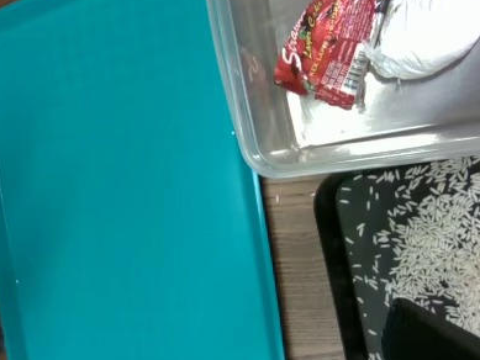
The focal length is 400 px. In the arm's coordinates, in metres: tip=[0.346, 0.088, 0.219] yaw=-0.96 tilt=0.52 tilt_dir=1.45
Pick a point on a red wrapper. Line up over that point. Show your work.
Red wrapper: pixel (330, 32)
Where the gripper would land: (308, 194)
Error right in the picture ≈ 0.013 m
Error up in the picture ≈ 0.111 m
Picture right, in the arm's axes = (cos(yaw), sin(yaw)) = (cos(-0.96), sin(-0.96)) = (0.574, -0.819)
Picture up, in the arm's axes = (-sin(yaw), cos(yaw)) = (0.819, 0.574)
Move = error right · picture right + error up · picture up = 0.013 · (0.574, -0.819) + 0.111 · (0.819, 0.574) = (0.098, 0.053) m
Goal = tip + move = (0.346, 0.088) + (0.098, 0.053) = (0.444, 0.141) m
Distance to move = √(0.098² + 0.053²) = 0.111 m
Already lined up (within 0.02 m)? 0.111 ≥ 0.02, so no
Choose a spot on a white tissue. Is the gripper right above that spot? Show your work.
White tissue: pixel (434, 8)
Where the gripper would land: (308, 194)
Error right in the picture ≈ 0.071 m
Error up in the picture ≈ 0.116 m
Picture right, in the arm's axes = (cos(yaw), sin(yaw)) = (cos(-0.96), sin(-0.96)) = (0.574, -0.819)
Picture up, in the arm's axes = (-sin(yaw), cos(yaw)) = (0.819, 0.574)
Move = error right · picture right + error up · picture up = 0.071 · (0.574, -0.819) + 0.116 · (0.819, 0.574) = (0.136, 0.008) m
Goal = tip + move = (0.346, 0.088) + (0.136, 0.008) = (0.482, 0.096) m
Distance to move = √(0.136² + 0.008²) = 0.136 m
Lined up (within 0.02 m)? 0.136 ≥ 0.02, so no
